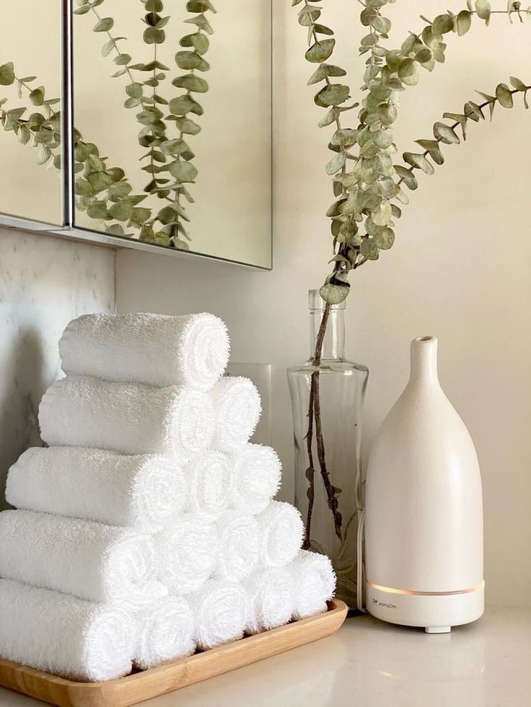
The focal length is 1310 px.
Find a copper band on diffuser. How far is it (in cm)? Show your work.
Pixel: (425, 594)
Endpoints: (367, 585), (481, 588)
Size in the image = √((481 − 367)² + (588 − 585)²) = 114 px
Physical size ≈ 9.1 cm
Distance = focal length × physical size / size in the image = 1310 × 9.1 / 114 = 104.6 cm
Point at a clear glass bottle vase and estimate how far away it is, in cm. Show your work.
Pixel: (329, 443)
Endpoints: (316, 290), (338, 597)
Size in the image = √((338 − 316)² + (597 − 290)²) = 308 px
Physical size ≈ 26.2 cm
Distance = focal length × physical size / size in the image = 1310 × 26.2 / 308 = 111.4 cm
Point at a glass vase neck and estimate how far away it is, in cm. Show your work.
Pixel: (330, 330)
Endpoints: (317, 290), (332, 360)
Size in the image = √((332 − 317)² + (360 − 290)²) = 72 px
Physical size ≈ 6.2 cm
Distance = focal length × physical size / size in the image = 1310 × 6.2 / 72 = 112.8 cm
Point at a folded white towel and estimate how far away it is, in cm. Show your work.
Pixel: (98, 486)
Endpoints: (7, 477), (186, 494)
Size in the image = √((186 − 7)² + (494 − 477)²) = 180 px
Physical size ≈ 12.8 cm
Distance = focal length × physical size / size in the image = 1310 × 12.8 / 180 = 93.2 cm
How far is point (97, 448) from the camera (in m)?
0.975
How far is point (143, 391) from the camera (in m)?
0.970
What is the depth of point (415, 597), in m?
1.036
